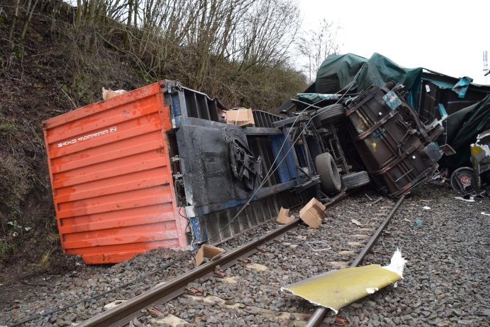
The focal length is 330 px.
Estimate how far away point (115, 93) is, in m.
5.33
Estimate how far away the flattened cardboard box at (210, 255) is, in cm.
383.0
